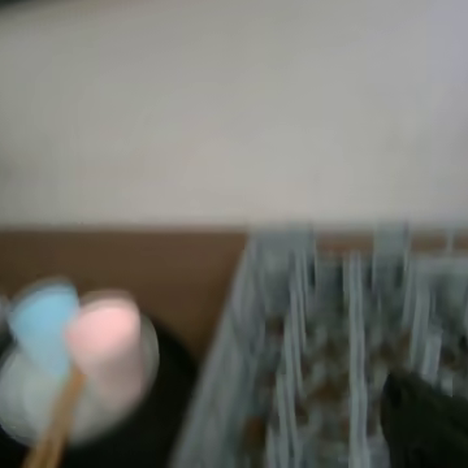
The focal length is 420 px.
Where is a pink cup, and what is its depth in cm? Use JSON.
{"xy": [105, 326], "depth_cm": 44.2}
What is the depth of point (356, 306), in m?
0.448
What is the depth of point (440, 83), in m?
0.511
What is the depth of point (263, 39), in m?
0.551
